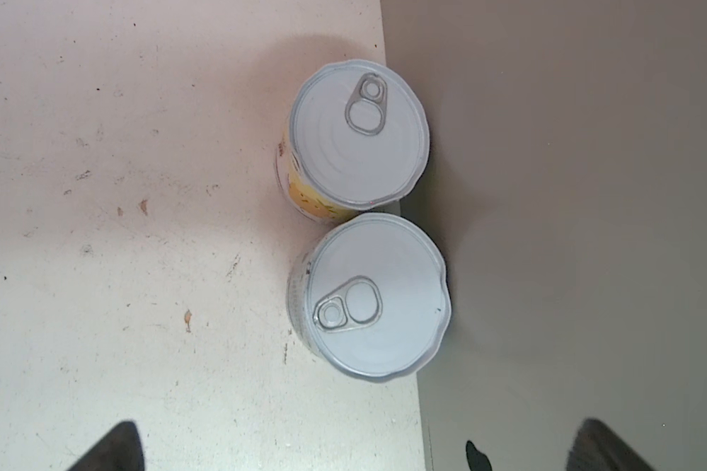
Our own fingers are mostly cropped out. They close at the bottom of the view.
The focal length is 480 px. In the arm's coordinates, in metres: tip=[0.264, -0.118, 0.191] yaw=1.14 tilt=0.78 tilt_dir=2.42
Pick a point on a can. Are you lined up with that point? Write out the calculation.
Can: pixel (371, 309)
Spot straight below the gripper: (259, 372)
Offset right in the picture ≈ 0.045 m
Offset up in the picture ≈ 0.029 m
Picture right, in the arm's axes = (cos(yaw), sin(yaw)) = (cos(1.14), sin(1.14)) = (0.418, 0.909)
Picture up, in the arm's axes = (-sin(yaw), cos(yaw)) = (-0.909, 0.418)
Move = offset right * picture right + offset up * picture up = 0.045 * (0.418, 0.909) + 0.029 * (-0.909, 0.418) = (-0.008, 0.053) m
New position = tip + move = (0.264, -0.118) + (-0.008, 0.053) = (0.256, -0.065) m
Length of the move = sqrt((-0.008)^2 + 0.053^2) = 0.054 m
Lined up (within 0.02 m)? 0.054 >= 0.02, so no
